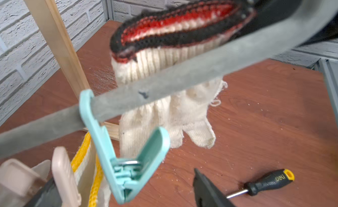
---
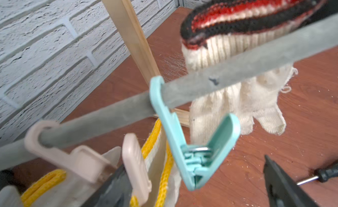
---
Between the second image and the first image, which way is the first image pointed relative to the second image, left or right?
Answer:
Right
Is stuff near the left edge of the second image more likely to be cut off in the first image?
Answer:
Yes
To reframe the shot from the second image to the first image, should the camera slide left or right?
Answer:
Right
